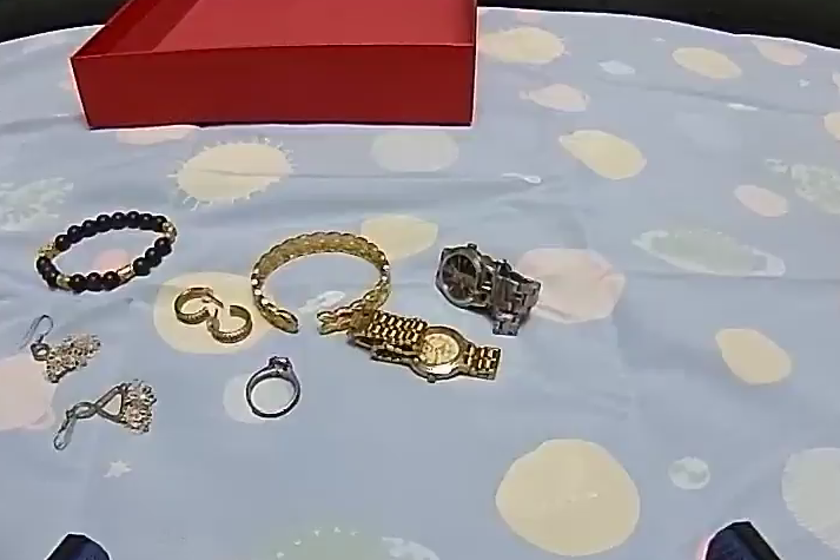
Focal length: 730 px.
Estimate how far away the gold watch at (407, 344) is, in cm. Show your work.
Physical span ≈ 6.0 cm
Endpoints: (351, 328), (497, 370)
Span in pixels = √((497 − 351)² + (370 − 328)²) = 152 px
Depth = focal length × physical span ÷ span in pixels = 730 × 6.0 ÷ 152 = 28.8 cm
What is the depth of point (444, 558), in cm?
21.8
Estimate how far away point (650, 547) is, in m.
0.22
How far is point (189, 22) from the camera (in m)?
0.53
